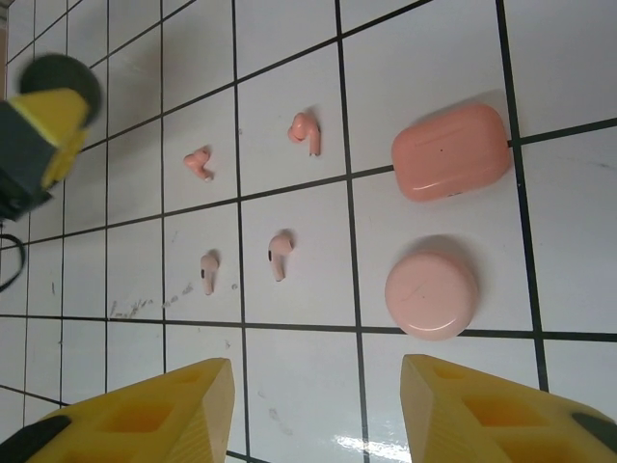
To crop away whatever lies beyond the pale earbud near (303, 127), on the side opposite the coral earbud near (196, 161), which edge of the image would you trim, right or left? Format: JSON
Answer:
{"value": "right"}
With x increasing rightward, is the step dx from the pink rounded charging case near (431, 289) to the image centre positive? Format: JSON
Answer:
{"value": "no"}
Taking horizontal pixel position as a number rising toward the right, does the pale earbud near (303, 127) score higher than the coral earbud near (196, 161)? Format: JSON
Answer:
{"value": "yes"}
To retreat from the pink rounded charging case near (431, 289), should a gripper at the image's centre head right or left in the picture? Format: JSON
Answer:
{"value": "left"}
